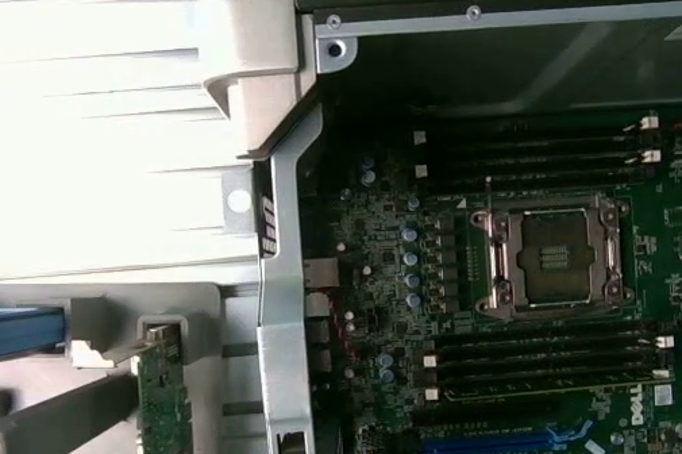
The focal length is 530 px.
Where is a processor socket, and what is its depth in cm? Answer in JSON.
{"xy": [553, 246], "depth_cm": 33.5}
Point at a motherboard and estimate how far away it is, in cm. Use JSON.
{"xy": [538, 303], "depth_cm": 33.6}
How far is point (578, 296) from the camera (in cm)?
33.6
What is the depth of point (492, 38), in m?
0.21
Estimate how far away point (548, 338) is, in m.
0.34
